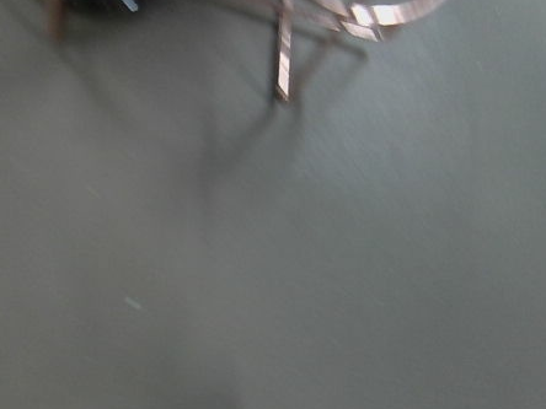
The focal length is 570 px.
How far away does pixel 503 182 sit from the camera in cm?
27.4

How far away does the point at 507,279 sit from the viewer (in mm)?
257

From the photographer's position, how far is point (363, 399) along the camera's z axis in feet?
0.69

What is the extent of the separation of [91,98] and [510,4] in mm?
234

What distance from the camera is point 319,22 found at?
260 millimetres

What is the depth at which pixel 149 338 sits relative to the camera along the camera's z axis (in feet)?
0.62

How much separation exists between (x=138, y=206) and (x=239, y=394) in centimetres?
7.5

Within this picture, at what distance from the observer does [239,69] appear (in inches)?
9.31

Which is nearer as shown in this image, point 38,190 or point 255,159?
point 38,190

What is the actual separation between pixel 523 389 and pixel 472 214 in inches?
3.01

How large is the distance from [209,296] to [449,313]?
0.10m

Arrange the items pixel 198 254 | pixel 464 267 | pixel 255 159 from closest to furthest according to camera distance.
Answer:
pixel 198 254 < pixel 255 159 < pixel 464 267

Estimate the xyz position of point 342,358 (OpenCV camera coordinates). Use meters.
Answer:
(0.026, 0.057, 0.214)

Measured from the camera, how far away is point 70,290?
7.25 inches

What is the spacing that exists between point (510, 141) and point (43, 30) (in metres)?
0.21

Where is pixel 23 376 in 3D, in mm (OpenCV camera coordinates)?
(-78, 54, 171)

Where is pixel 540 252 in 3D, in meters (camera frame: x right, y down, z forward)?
(0.121, 0.022, 0.269)

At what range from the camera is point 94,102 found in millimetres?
208

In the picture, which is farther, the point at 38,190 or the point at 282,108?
the point at 282,108

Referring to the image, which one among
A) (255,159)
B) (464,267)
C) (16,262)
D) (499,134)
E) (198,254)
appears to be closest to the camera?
(16,262)

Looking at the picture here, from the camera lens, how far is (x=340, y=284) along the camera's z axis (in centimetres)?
22.3

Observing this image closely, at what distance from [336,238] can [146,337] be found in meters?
0.08

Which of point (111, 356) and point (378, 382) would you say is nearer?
point (111, 356)
